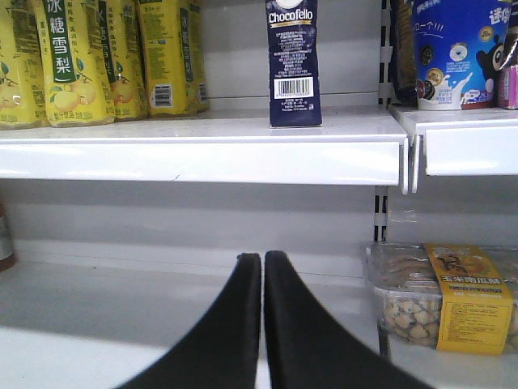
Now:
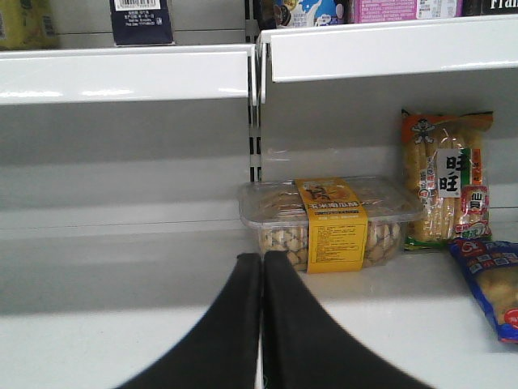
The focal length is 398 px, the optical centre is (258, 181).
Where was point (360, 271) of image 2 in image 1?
[500, 356]
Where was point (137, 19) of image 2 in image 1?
[292, 105]
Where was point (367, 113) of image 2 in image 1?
[512, 179]
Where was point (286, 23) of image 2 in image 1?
[430, 97]
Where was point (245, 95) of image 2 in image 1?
[395, 184]
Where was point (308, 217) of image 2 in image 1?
[441, 291]
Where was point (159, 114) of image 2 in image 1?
hidden
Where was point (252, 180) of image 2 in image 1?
[376, 239]
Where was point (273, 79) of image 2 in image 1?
[427, 172]
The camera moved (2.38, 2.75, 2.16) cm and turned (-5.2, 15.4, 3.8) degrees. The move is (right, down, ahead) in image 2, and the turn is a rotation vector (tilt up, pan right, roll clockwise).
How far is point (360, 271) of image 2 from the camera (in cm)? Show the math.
In image 1: (500, 356)
Lens distortion: small
Corrected for the turn = (500, 356) rotated by (5.2, -15.4, -3.8) degrees = (375, 287)
Shift in y = 287 - 271 = 16 px
Pixels from centre = 287 - 181 = 106 px
Depth = (focal length × move down - pixels from centre × move ahead) / shift = (398 × 2.75 - 106 × 2.16) / 16 = (1094.5 - 228.96) / 16 = 865.54 / 16 = 54.1 cm
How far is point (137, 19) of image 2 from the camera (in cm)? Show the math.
In image 1: (292, 105)
Lens distortion: small
Corrected for the turn = (292, 105) rotated by (5.2, -15.4, -3.8) degrees = (177, 67)
Shift in y = 67 - 19 = 48 px
Pixels from centre = 67 - 181 = -114 px
Depth = (focal length × move down - pixels from centre × move ahead) / shift = (398 × 2.75 - (-114) × 2.16) / 48 = (1094.5 - (-246.24)) / 48 = 1340.74 / 48 = 27.9 cm
